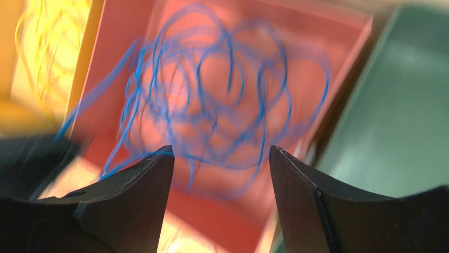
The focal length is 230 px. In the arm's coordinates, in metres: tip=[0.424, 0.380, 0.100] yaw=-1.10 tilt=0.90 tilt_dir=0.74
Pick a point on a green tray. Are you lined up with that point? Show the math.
Green tray: at (386, 155)
Where the gripper would land, going straight down: (245, 141)
Offset right in the image ≈ 0.116 m
Offset up in the image ≈ -0.008 m
Image right, in the arm's axes = (cos(yaw), sin(yaw)) = (cos(-1.10), sin(-1.10)) = (0.454, -0.891)
Image up, in the arm's axes = (-sin(yaw), cos(yaw)) = (0.891, 0.454)
Move = offset right * image right + offset up * image up = 0.116 * (0.454, -0.891) + (-0.008) * (0.891, 0.454) = (0.046, -0.107) m
New position = tip + move = (0.424, 0.380) + (0.046, -0.107) = (0.470, 0.273) m
Length of the move = sqrt(0.046^2 + (-0.107)^2) = 0.116 m
Lined up (within 0.02 m)? 0.116 >= 0.02, so no
